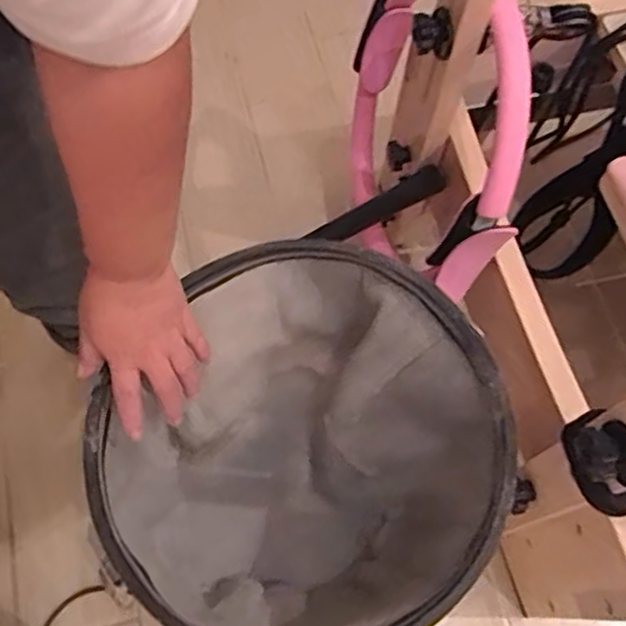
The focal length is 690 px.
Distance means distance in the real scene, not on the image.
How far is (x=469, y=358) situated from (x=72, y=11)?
387 mm

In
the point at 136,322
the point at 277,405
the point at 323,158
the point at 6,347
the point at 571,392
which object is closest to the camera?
the point at 136,322

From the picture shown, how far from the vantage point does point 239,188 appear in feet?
3.619

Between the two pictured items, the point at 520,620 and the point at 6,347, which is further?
the point at 6,347

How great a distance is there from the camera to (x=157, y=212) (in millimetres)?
402

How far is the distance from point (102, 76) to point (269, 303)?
29.7 centimetres

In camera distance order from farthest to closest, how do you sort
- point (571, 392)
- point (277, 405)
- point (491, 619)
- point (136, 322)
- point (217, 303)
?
point (491, 619) → point (277, 405) → point (571, 392) → point (217, 303) → point (136, 322)

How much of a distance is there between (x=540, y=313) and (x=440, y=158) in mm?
219

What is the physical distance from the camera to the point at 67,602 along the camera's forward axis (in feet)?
2.854

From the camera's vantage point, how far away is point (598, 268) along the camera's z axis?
1034mm

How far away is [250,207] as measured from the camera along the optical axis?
43.00 inches

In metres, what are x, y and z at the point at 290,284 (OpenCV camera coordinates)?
(-0.020, -0.026, 0.606)

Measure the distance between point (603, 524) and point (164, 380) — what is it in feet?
1.346

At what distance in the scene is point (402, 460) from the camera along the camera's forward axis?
0.641m

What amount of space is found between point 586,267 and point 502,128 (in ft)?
1.605

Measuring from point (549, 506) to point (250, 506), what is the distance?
0.297 m

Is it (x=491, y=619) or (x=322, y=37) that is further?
(x=322, y=37)

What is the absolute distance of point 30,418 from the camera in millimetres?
968

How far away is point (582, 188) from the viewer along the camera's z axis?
3.066 ft

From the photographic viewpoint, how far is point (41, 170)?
563mm

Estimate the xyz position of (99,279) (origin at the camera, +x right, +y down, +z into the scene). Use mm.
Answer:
(-152, -24, 481)

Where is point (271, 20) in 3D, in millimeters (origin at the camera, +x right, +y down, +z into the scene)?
(-77, -544, 1268)
